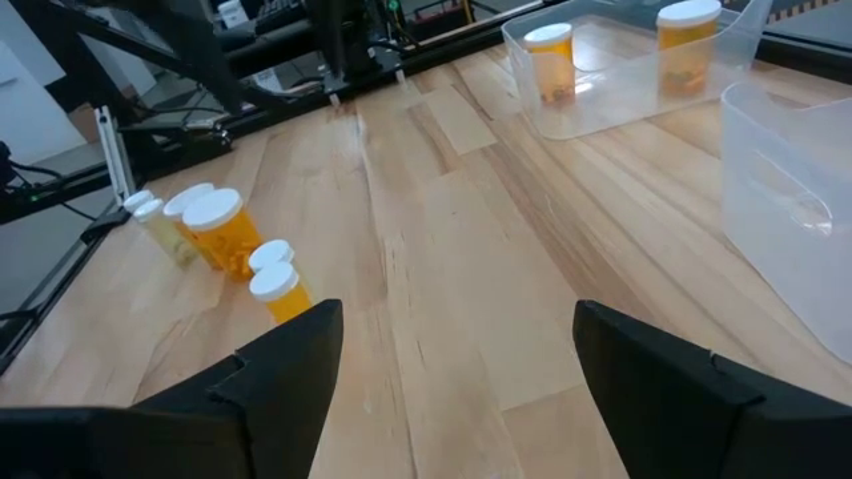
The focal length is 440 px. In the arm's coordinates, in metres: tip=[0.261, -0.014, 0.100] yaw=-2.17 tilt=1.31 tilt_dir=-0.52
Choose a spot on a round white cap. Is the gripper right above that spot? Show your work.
Round white cap: pixel (214, 208)
Where the gripper would land: below the picture
Gap right in the picture: about -0.190 m
Gap up in the picture: about 0.201 m
Picture right, in the arm's axes = (cos(yaw), sin(yaw)) = (cos(-2.17), sin(-2.17)) = (-0.564, -0.826)
Picture up, in the arm's axes = (-sin(yaw), cos(yaw)) = (0.826, -0.564)
Move = gap right * picture right + gap up * picture up = -0.190 * (-0.564, -0.826) + 0.201 * (0.826, -0.564) = (0.273, 0.044) m
New position = tip + move = (0.261, -0.014) + (0.273, 0.044) = (0.534, 0.030) m
Length of the move = sqrt(0.273^2 + 0.044^2) = 0.277 m
Lined up (within 0.02 m)? 0.277 >= 0.02, so no
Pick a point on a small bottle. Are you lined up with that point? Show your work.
Small bottle: pixel (276, 288)
Where the gripper would land: below the picture
Gap right in the picture: about -0.112 m
Gap up in the picture: about 0.099 m
Picture right, in the arm's axes = (cos(yaw), sin(yaw)) = (cos(-2.17), sin(-2.17)) = (-0.564, -0.826)
Picture up, in the arm's axes = (-sin(yaw), cos(yaw)) = (0.826, -0.564)
Move = gap right * picture right + gap up * picture up = -0.112 * (-0.564, -0.826) + 0.099 * (0.826, -0.564) = (0.145, 0.037) m
New position = tip + move = (0.261, -0.014) + (0.145, 0.037) = (0.406, 0.023) m
Length of the move = sqrt(0.145^2 + 0.037^2) = 0.150 m
Lined up (within 0.02 m)? 0.150 >= 0.02, so no
